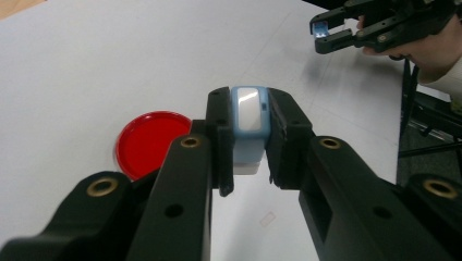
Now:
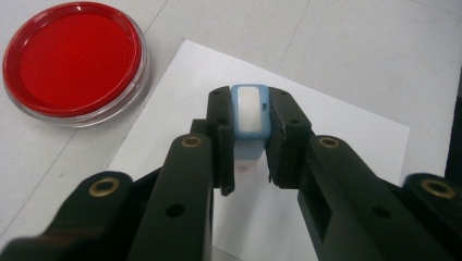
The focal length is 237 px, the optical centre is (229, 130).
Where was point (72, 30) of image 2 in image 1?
[159, 128]
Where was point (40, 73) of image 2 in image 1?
[138, 153]
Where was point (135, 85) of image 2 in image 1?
hidden
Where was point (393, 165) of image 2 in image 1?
hidden
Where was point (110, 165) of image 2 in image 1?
hidden
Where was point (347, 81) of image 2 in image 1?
hidden
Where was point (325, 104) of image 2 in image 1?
hidden
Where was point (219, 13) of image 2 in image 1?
hidden
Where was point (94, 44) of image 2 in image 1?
[173, 138]
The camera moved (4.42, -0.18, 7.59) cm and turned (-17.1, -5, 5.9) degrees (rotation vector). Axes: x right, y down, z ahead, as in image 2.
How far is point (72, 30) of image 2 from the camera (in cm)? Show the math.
Match in image 1: (159, 128)
Lens distortion: small
With the camera's turn undone = (159, 128) rotated by (17.1, 5, -5.9) degrees = (175, 62)
Disparity in x = 175 - 72 = 103 px
Pixels from centre = 175 - 229 = -54 px
Depth = (focal length × move right - pixels from centre × move ahead) / disparity = (237 × 4.42 - (-54) × 7.59) / 103 = (1047.54 - (-409.86)) / 103 = 1457.4 / 103 = 14.1 cm
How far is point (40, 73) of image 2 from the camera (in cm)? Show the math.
Match in image 1: (138, 153)
Lens distortion: small
With the camera's turn undone = (138, 153) rotated by (17.1, 5, -5.9) degrees = (159, 90)
Disparity in x = 159 - 40 = 119 px
Pixels from centre = 159 - 229 = -70 px
Depth = (focal length × move right - pixels from centre × move ahead) / disparity = (237 × 4.42 - (-70) × 7.59) / 119 = (1047.54 - (-531.3)) / 119 = 1578.84 / 119 = 13.3 cm
